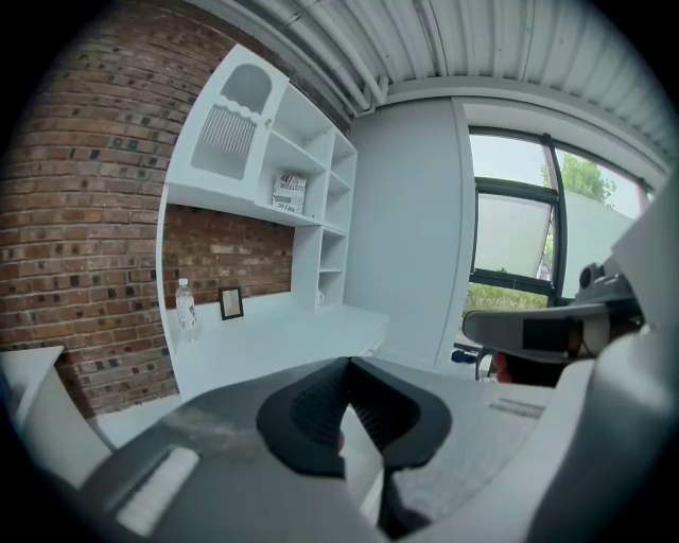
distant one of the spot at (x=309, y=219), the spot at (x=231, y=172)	The spot at (x=309, y=219).
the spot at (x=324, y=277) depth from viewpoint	117.9 cm.
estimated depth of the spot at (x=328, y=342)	61.7 cm.
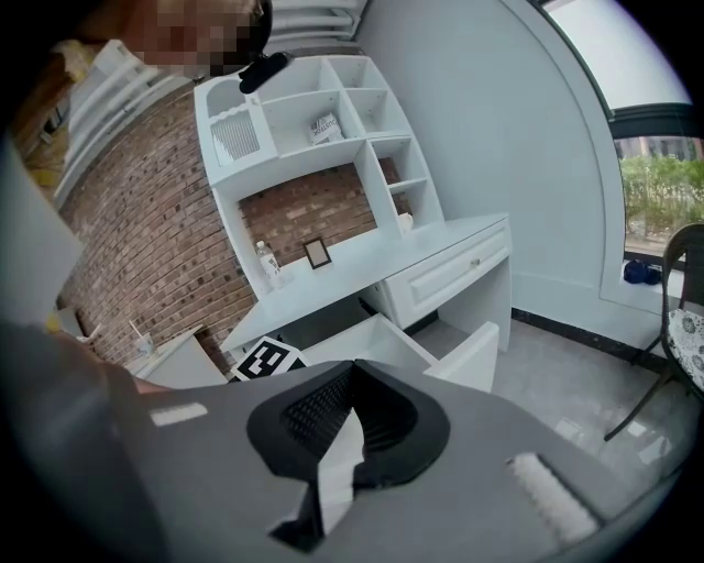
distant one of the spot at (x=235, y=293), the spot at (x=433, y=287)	The spot at (x=235, y=293).
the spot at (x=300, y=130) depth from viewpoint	72.8 cm.
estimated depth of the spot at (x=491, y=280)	64.9 cm.
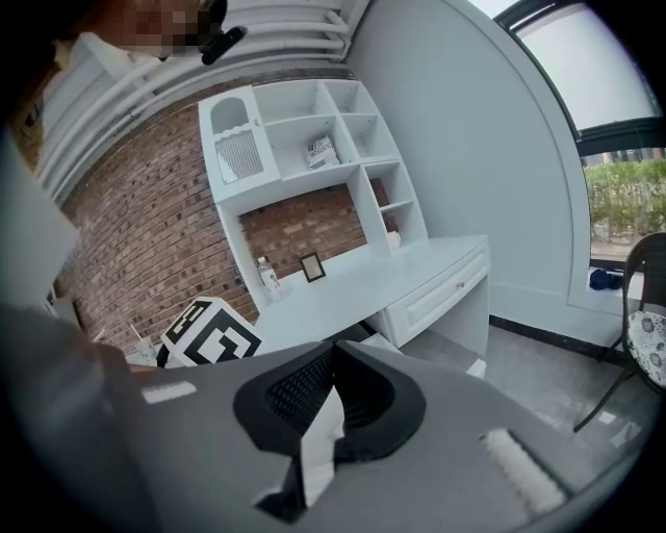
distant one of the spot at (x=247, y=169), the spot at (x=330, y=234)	The spot at (x=330, y=234).
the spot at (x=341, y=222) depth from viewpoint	101.8 cm.
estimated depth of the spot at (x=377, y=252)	90.5 cm.
